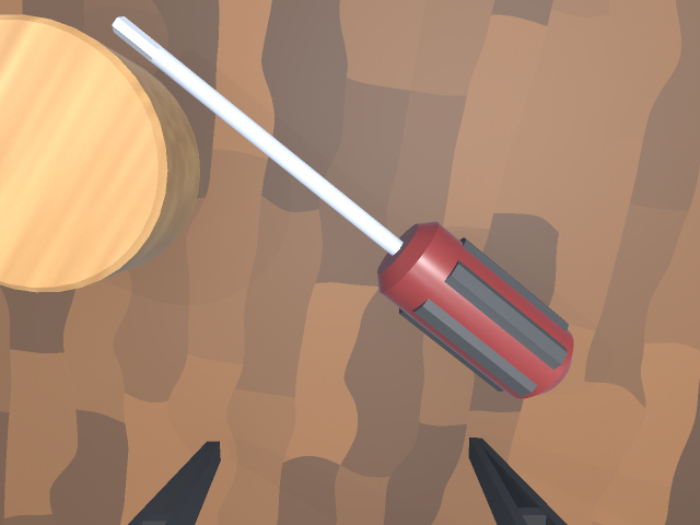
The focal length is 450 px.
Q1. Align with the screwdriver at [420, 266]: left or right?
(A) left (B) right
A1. B

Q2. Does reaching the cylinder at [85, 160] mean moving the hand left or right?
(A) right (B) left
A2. B

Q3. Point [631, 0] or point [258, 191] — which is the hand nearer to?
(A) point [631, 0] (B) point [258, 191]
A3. B

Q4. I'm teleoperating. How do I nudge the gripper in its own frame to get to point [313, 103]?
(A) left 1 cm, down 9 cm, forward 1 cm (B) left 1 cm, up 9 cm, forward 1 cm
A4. B

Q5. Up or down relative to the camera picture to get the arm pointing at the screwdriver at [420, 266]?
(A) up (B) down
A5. A

